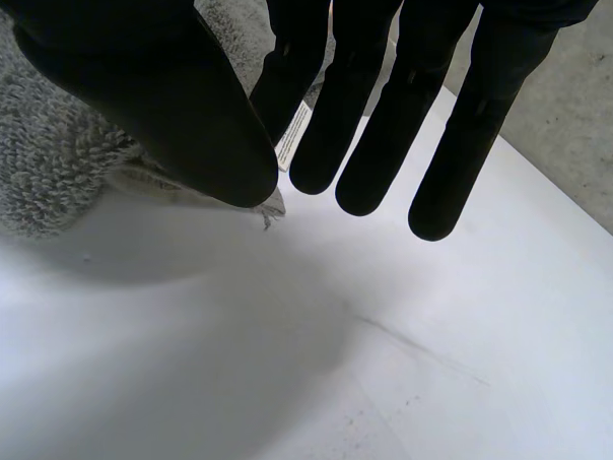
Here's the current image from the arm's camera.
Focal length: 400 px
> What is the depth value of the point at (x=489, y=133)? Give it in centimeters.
Around 12.0 cm.
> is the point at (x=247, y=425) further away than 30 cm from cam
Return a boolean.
False
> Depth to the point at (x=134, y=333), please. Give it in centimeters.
13.6 cm, roughly.
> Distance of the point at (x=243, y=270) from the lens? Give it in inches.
It's 7.0 in away.
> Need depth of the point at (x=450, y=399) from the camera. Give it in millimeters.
Looks like 184 mm.
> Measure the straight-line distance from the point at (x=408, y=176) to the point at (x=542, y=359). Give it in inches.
approx 6.5 in
